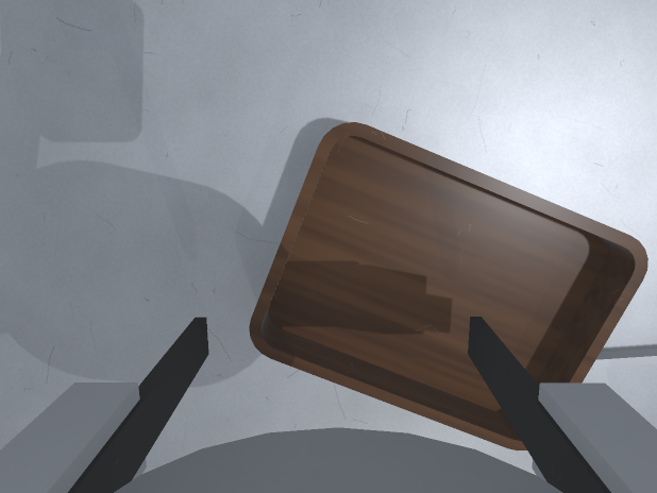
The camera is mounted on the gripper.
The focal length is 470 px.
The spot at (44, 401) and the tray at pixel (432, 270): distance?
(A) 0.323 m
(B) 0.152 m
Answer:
B
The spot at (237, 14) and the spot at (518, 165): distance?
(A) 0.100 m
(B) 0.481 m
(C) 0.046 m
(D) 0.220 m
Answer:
A
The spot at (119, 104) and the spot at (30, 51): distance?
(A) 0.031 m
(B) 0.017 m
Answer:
A
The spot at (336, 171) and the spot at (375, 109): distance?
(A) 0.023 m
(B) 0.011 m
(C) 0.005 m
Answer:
A
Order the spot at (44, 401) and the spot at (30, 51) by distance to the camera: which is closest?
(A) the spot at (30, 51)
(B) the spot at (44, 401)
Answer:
A
